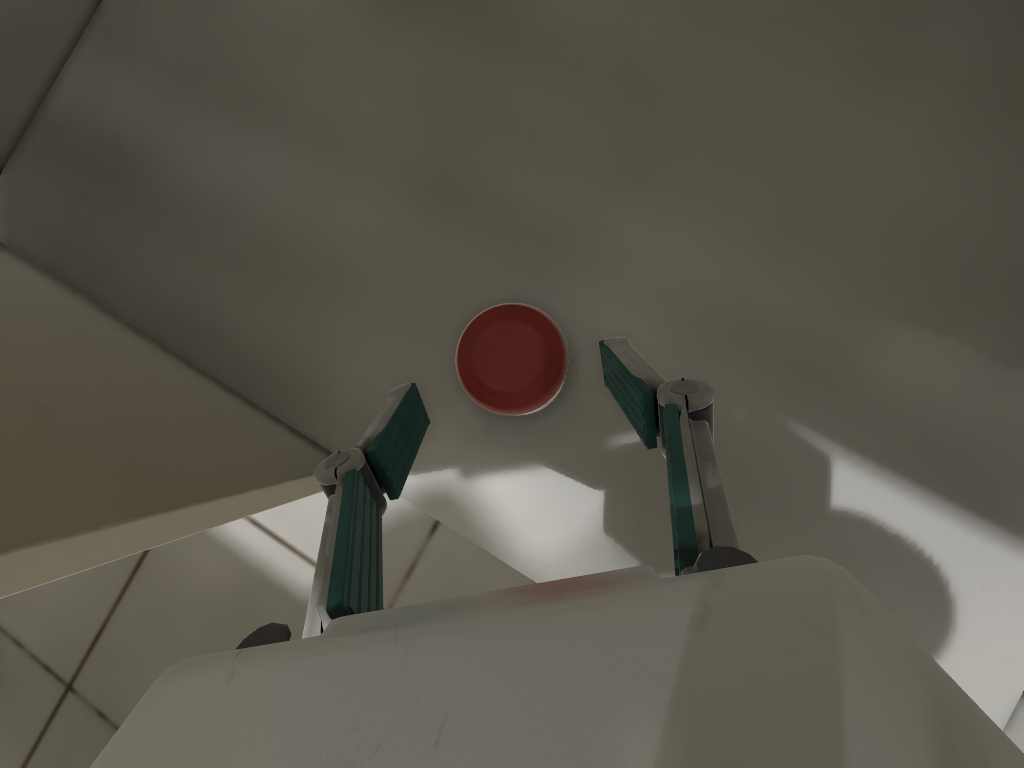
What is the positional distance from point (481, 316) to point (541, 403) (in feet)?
0.186

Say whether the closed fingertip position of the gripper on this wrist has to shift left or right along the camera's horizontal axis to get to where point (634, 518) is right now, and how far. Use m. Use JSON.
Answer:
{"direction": "right", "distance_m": 0.079}

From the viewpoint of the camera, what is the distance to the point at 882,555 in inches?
8.56

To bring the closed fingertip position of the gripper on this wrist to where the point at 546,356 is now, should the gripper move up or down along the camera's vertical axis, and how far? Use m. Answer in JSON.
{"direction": "up", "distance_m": 0.020}

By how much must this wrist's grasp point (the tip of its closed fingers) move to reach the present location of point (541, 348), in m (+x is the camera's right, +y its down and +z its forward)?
(0.016, -0.024, 0.016)

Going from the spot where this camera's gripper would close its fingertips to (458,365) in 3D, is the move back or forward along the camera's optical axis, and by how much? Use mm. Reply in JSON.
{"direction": "forward", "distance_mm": 25}

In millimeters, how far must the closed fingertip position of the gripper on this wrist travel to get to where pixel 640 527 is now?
134

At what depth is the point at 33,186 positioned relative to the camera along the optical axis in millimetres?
313

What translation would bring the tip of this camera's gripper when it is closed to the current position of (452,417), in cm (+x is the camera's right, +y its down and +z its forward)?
(-4.1, 1.7, 8.2)

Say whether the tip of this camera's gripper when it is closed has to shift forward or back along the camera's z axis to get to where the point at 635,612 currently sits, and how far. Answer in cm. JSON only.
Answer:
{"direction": "back", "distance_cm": 12.8}

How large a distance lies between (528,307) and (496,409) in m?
0.057

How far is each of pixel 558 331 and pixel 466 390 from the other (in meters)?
0.059

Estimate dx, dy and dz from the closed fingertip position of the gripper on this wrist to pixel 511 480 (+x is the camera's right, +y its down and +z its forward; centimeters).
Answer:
(0.0, 5.9, 7.4)

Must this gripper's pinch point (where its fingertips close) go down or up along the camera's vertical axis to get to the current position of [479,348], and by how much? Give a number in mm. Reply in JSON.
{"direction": "up", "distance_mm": 24}

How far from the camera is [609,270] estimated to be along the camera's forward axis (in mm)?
250

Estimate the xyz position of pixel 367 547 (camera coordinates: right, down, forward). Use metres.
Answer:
(-0.041, 0.046, 0.104)

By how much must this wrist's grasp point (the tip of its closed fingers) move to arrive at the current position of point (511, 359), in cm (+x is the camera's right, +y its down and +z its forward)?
(0.0, -1.8, 1.8)

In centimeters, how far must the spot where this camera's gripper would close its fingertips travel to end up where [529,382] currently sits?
1.9

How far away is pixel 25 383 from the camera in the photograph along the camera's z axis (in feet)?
0.544

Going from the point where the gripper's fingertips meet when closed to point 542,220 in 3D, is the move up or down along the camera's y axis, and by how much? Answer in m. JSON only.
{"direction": "up", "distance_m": 0.121}
